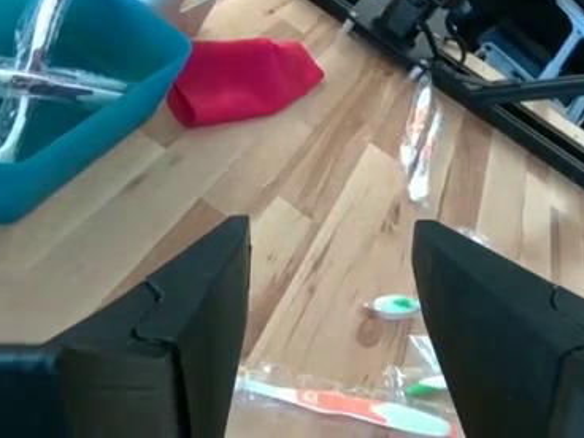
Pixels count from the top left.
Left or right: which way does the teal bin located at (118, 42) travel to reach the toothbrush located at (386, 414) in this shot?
right
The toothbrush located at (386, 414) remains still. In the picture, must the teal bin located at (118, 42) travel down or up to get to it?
down
